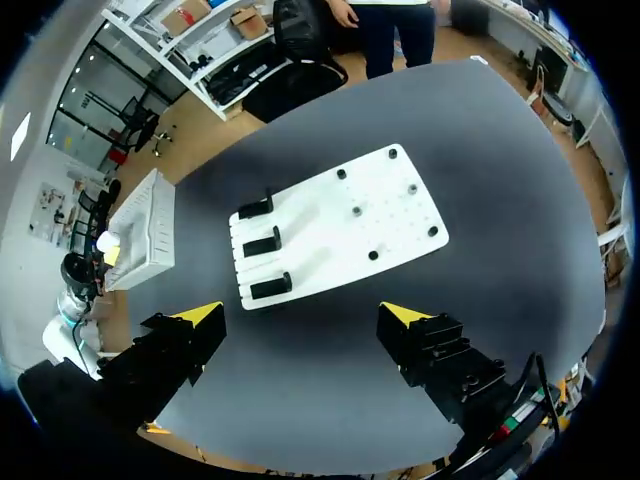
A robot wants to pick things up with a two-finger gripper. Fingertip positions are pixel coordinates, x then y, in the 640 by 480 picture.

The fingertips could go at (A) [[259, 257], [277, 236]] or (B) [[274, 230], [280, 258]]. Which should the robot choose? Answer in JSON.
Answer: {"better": "B", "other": "too_narrow"}

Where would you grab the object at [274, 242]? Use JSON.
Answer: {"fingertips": [[265, 234], [271, 260]]}

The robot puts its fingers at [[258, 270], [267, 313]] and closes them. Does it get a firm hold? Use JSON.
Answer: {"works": true}

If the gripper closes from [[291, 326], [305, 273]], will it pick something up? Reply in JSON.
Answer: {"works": false, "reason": "slips"}

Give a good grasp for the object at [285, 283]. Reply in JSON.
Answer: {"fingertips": [[272, 273], [281, 303]]}

